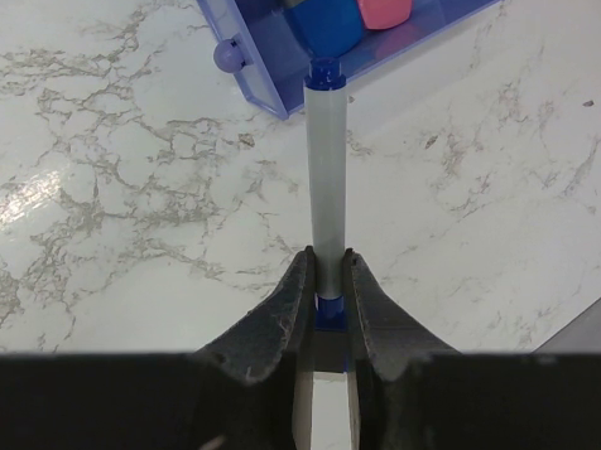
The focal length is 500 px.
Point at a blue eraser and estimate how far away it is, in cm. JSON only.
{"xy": [322, 11], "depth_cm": 31.1}
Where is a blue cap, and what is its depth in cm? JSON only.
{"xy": [326, 76], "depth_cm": 11.0}
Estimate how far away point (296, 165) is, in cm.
36.0
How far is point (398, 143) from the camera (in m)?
0.389
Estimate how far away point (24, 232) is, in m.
0.300
